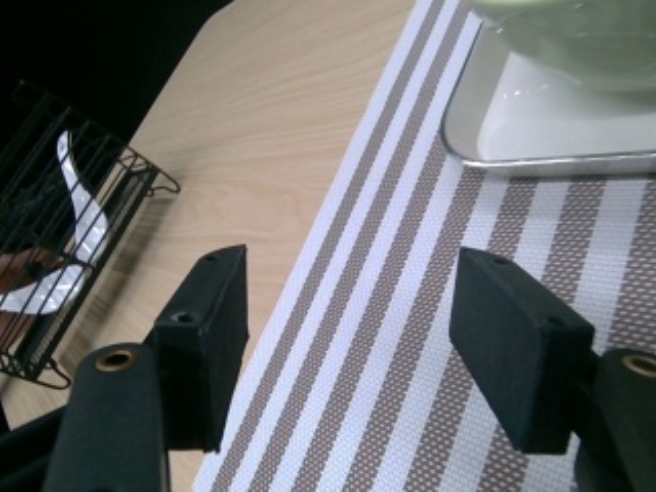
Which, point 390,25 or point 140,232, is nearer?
point 390,25

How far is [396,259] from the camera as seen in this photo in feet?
0.65

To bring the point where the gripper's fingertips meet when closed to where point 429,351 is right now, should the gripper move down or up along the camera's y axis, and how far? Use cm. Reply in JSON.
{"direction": "down", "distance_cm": 3.0}

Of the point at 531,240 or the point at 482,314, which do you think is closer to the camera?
the point at 482,314

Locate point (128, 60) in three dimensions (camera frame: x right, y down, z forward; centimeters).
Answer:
(-53.3, -49.4, 115.5)

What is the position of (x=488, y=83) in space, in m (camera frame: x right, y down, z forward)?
(0.072, -0.073, 0.203)

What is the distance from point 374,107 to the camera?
0.879 ft

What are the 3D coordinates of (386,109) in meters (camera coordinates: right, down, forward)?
(0.033, -0.079, 0.259)

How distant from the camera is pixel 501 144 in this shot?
0.619 feet

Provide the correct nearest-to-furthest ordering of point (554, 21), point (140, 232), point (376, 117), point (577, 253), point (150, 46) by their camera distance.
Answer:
point (554, 21), point (577, 253), point (376, 117), point (140, 232), point (150, 46)

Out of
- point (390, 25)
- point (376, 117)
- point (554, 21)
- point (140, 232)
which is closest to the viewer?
point (554, 21)

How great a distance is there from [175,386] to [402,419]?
4.21 inches

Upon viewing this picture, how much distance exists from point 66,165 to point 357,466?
36.1 centimetres

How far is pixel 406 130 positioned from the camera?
0.779 ft

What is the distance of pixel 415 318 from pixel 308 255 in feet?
0.27

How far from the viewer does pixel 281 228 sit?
0.881 ft

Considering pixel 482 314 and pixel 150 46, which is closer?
pixel 482 314

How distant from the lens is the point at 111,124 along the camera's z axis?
1.15 metres

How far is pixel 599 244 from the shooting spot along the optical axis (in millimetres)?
145

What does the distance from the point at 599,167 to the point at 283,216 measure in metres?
0.17

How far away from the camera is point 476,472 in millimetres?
135

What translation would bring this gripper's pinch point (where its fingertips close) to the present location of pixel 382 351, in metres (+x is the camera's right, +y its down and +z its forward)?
(0.018, 0.034, 0.066)

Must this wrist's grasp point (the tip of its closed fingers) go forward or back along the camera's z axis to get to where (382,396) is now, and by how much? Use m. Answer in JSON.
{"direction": "forward", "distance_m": 0.056}

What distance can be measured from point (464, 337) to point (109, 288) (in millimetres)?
387

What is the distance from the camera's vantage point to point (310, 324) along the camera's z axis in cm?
21.2

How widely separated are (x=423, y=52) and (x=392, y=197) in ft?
0.34

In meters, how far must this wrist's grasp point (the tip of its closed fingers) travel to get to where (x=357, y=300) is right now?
0.09
